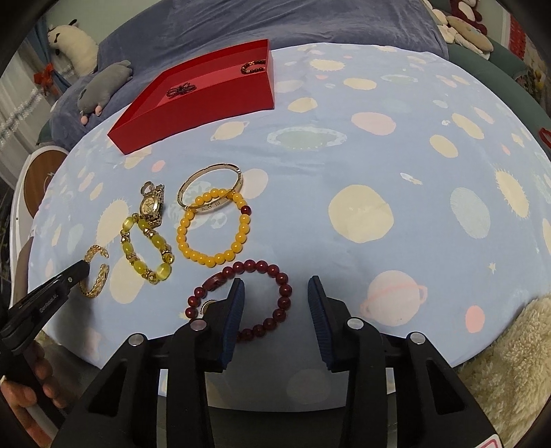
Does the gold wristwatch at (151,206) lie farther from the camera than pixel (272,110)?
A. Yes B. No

B

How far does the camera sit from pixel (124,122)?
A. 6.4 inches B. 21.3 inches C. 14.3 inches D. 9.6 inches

D

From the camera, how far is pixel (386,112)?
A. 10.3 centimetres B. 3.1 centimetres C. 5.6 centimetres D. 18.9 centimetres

D

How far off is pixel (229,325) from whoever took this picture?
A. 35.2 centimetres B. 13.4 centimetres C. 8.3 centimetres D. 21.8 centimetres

C

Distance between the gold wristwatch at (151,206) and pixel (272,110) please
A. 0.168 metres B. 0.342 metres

A

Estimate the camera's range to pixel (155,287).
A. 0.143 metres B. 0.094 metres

A

